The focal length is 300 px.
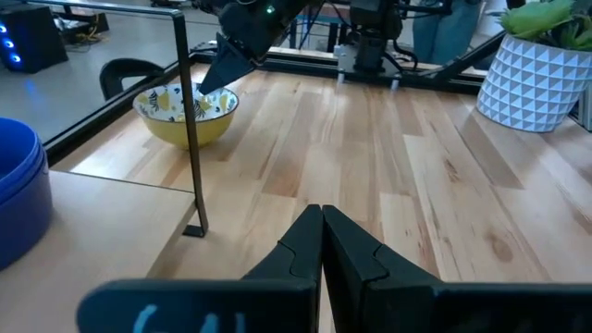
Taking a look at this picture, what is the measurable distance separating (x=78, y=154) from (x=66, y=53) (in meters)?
3.717

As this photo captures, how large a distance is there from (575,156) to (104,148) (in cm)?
63.9

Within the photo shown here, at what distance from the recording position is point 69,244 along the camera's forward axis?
0.197 meters

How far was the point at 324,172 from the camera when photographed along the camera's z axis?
14.08 inches

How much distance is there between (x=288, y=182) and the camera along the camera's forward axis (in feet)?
1.104

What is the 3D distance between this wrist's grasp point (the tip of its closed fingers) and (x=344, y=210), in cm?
20.2

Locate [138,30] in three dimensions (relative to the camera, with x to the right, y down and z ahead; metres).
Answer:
(-2.213, -1.917, 4.107)

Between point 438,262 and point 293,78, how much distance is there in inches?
18.07

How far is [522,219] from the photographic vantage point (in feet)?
1.021

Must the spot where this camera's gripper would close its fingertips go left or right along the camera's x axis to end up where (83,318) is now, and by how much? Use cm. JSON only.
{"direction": "left", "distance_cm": 3.6}

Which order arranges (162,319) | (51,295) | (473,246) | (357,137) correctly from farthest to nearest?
(357,137) → (473,246) → (51,295) → (162,319)

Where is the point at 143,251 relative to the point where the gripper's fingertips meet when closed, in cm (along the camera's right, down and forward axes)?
(-11.2, 3.5, 8.7)

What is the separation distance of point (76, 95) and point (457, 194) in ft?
9.729

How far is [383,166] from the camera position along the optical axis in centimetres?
37.5

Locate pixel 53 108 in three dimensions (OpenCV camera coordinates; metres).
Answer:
(-1.841, -0.457, 2.226)

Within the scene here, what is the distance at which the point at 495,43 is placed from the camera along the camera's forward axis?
1.762 ft

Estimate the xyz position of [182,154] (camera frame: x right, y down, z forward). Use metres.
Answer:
(-0.142, -0.019, 0.368)

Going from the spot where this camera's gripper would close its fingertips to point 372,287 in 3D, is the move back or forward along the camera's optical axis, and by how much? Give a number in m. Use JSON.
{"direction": "back", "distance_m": 0.052}

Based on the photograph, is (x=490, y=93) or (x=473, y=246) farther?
(x=490, y=93)

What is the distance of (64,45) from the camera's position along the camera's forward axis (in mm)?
3119

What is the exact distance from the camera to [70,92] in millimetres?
2473

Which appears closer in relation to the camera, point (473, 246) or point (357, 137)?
point (473, 246)

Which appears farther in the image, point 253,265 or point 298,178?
point 298,178

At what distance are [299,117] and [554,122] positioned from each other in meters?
0.402

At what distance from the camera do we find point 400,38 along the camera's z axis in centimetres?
148.4

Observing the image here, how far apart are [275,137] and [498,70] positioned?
379 millimetres

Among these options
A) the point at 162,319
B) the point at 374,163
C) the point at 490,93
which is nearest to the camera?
the point at 162,319
